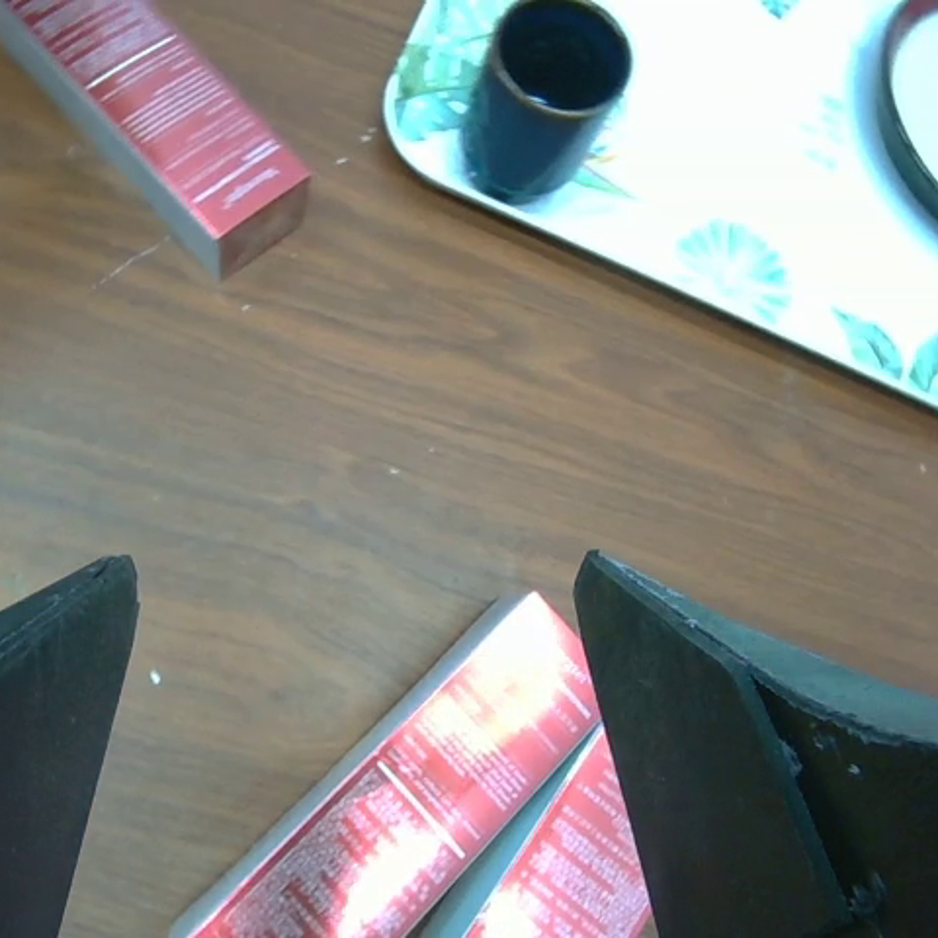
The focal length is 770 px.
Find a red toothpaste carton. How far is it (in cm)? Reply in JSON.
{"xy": [108, 59], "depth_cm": 34.6}
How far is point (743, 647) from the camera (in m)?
0.095
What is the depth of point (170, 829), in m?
0.311
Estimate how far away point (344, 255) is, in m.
0.384
